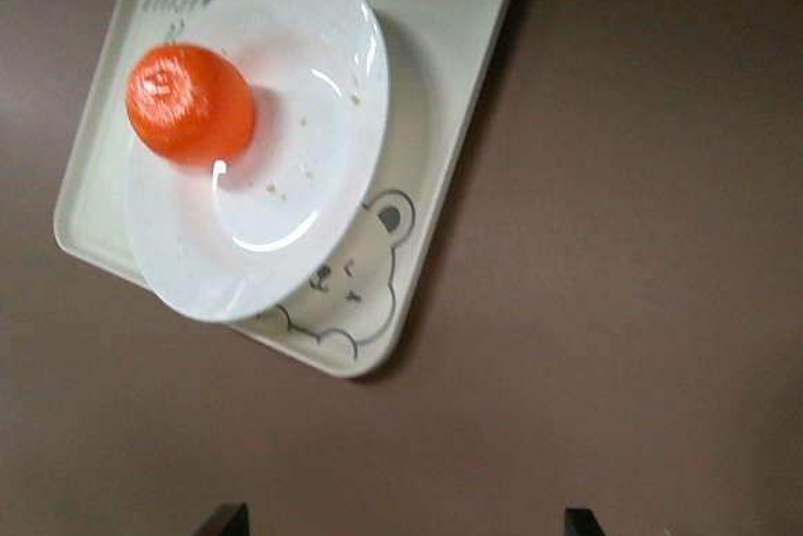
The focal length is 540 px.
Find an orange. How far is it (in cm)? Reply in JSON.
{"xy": [190, 104], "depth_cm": 32.1}
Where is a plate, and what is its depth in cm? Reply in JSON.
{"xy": [298, 198], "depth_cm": 33.7}
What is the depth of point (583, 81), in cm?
26.9
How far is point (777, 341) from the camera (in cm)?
21.7
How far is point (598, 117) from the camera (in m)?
0.26
